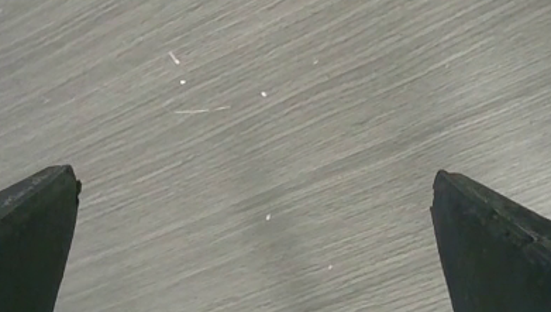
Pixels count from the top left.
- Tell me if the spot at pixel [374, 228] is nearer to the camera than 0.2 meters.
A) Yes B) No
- B
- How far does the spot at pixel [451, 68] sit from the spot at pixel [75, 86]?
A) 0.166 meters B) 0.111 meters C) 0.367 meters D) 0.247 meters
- D
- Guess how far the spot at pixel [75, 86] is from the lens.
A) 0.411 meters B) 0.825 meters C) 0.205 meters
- A
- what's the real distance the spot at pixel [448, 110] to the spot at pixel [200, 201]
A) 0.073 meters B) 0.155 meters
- B
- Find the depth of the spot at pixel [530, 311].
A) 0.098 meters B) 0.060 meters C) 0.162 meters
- A
